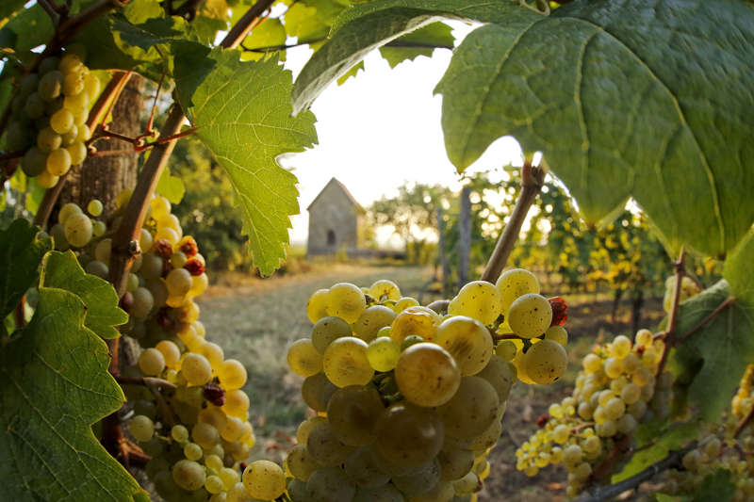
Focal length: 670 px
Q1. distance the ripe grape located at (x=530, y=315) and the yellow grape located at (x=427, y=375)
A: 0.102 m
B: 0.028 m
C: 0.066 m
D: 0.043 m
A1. D

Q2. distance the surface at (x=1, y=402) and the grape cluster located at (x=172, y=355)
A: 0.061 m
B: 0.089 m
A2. B

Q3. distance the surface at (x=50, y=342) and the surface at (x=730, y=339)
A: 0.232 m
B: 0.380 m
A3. B

